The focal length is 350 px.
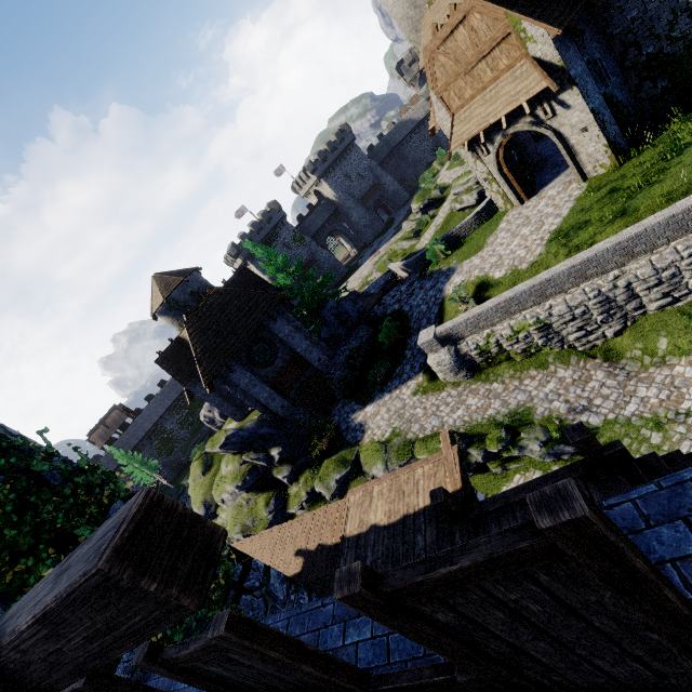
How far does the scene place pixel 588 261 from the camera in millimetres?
12859

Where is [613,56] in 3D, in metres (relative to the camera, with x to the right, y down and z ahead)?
(11.14, -12.04, 14.40)

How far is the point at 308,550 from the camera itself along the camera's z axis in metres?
11.0

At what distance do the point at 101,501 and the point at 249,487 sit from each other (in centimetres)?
1581

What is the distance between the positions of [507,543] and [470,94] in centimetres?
2024

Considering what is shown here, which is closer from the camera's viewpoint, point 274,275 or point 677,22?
point 677,22

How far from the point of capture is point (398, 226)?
184 ft

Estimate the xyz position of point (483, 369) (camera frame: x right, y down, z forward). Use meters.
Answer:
(6.76, 1.14, 16.97)

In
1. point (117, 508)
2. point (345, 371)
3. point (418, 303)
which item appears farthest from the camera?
point (345, 371)

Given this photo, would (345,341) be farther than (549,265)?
Yes

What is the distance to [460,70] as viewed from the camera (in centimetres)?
1565

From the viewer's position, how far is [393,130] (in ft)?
211

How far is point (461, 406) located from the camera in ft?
54.5

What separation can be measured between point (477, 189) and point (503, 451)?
22.3m

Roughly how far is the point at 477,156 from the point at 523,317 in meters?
9.72

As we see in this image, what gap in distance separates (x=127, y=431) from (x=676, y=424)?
2467 inches

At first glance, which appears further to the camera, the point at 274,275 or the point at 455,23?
the point at 274,275

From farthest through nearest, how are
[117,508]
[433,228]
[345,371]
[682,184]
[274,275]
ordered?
[433,228] → [274,275] → [345,371] → [682,184] → [117,508]

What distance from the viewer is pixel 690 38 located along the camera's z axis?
41.8 ft

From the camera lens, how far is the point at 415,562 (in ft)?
4.83

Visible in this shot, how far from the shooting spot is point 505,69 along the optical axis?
14492mm

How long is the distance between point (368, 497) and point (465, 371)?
9.15 m

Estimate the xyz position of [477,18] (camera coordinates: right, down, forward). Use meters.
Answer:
(5.22, -13.01, 13.76)
